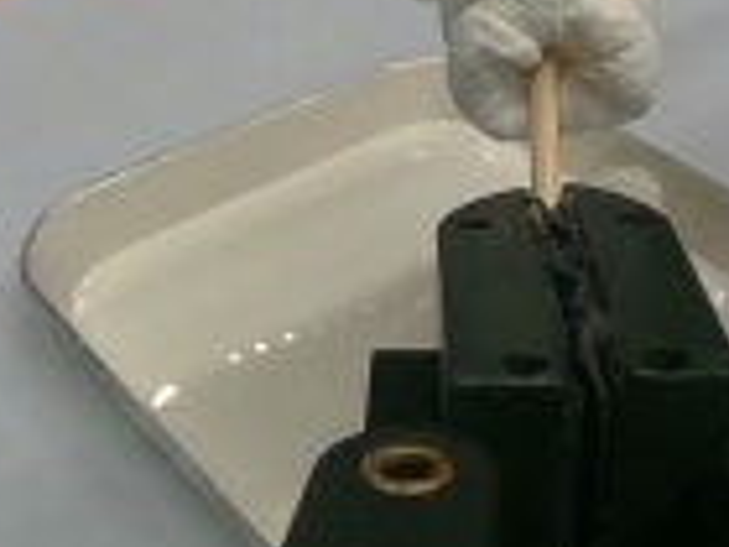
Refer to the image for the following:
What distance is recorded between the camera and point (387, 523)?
0.221 feet

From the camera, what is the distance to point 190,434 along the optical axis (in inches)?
9.68

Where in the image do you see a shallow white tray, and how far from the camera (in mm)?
(91, 231), 286 mm

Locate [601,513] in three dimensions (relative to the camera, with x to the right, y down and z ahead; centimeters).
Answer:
(1.7, 1.7, 7.9)

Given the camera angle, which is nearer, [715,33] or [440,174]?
[440,174]

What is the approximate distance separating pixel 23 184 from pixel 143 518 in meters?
0.127

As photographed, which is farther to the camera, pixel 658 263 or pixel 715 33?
pixel 715 33

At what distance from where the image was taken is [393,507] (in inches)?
2.71

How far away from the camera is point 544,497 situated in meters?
0.078

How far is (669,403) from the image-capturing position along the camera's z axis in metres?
0.075

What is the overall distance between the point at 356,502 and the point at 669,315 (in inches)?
1.13

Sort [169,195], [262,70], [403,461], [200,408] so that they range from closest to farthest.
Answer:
[403,461], [200,408], [169,195], [262,70]

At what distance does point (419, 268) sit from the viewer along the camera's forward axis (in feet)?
0.942

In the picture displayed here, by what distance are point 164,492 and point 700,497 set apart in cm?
17.5

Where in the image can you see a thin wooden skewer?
(538, 138)

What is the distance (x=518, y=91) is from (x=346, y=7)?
1.029ft

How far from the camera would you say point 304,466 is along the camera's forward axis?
23.8 centimetres

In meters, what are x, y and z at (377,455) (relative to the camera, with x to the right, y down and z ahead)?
(0.001, 0.012, 0.073)

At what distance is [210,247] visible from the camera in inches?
11.64
